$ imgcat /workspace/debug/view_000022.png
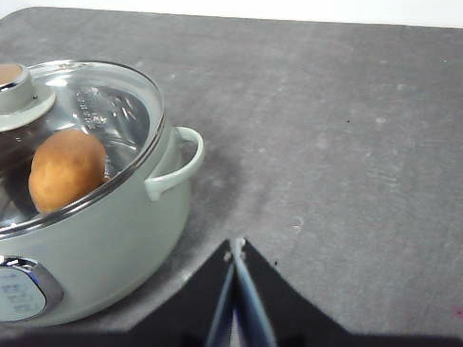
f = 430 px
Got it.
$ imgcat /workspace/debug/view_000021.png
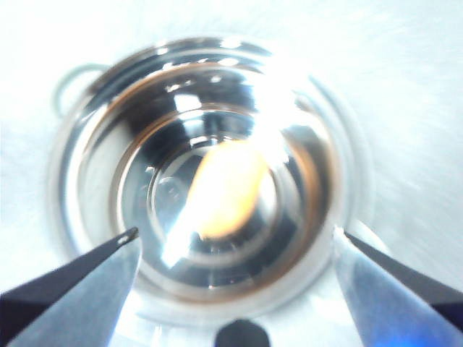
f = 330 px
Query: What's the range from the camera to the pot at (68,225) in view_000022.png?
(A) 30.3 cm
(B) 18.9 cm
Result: (A) 30.3 cm
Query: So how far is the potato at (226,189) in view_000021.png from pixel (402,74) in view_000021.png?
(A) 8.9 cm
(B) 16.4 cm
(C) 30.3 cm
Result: (C) 30.3 cm
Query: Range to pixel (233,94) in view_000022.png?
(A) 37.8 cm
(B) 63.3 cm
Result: (B) 63.3 cm
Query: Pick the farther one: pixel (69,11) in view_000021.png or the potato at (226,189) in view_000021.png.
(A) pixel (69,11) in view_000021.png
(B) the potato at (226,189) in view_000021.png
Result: (A) pixel (69,11) in view_000021.png
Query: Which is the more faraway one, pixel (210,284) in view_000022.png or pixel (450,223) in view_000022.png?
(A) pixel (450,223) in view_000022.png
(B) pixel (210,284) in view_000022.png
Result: (A) pixel (450,223) in view_000022.png
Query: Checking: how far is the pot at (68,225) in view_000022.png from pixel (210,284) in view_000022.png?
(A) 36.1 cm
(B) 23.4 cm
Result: (B) 23.4 cm
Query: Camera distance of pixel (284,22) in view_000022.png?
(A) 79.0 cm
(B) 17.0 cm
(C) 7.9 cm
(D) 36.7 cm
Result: (A) 79.0 cm
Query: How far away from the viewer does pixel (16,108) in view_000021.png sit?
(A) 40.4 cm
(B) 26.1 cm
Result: (A) 40.4 cm
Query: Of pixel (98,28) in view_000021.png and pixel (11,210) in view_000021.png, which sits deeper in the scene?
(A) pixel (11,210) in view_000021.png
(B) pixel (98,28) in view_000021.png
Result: (B) pixel (98,28) in view_000021.png
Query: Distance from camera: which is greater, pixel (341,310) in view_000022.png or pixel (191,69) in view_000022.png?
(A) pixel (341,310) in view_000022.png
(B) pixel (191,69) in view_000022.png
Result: (B) pixel (191,69) in view_000022.png
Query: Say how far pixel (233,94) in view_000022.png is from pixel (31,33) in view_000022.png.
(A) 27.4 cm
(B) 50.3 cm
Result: (B) 50.3 cm
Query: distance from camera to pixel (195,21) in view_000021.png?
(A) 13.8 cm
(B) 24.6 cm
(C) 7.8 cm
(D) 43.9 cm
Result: (D) 43.9 cm
